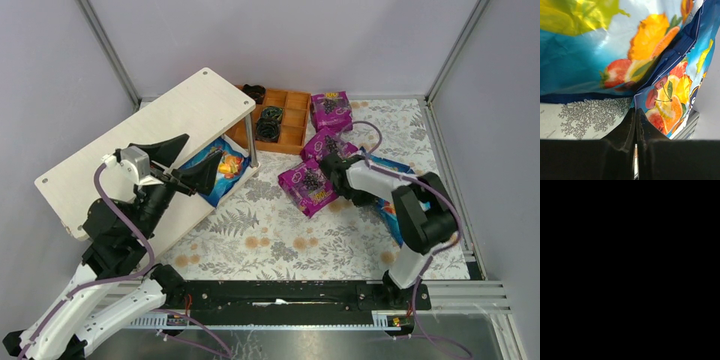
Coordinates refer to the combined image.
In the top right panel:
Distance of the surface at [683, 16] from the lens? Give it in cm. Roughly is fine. About 13 cm
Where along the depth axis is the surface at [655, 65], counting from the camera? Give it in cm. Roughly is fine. About 15 cm
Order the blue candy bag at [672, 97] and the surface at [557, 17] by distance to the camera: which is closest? The surface at [557, 17]
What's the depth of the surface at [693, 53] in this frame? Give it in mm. About 171 mm
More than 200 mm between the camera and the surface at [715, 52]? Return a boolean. True
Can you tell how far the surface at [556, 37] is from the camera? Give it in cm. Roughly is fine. About 8 cm
